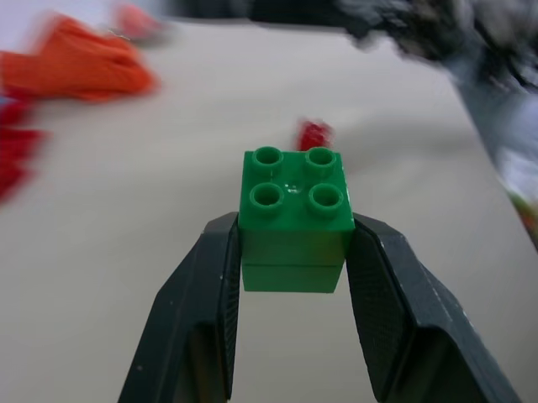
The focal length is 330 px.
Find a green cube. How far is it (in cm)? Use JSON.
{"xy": [296, 218], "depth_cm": 9.1}
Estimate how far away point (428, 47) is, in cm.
29.1
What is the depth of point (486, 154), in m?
0.35
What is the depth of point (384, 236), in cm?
7.7
